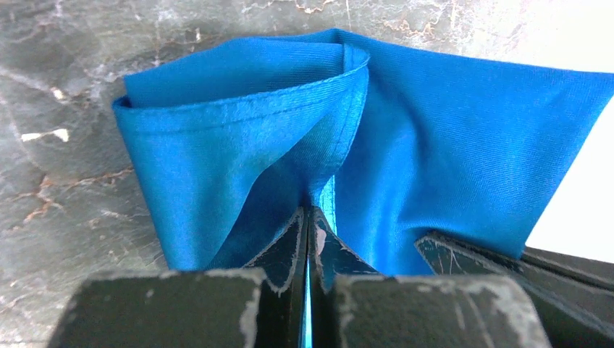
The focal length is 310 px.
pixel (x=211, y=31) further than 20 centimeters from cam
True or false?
false

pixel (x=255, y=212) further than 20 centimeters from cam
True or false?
false

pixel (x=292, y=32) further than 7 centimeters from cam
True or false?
true

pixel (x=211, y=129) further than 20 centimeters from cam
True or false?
false

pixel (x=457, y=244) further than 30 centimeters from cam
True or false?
false

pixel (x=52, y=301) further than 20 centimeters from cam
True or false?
false

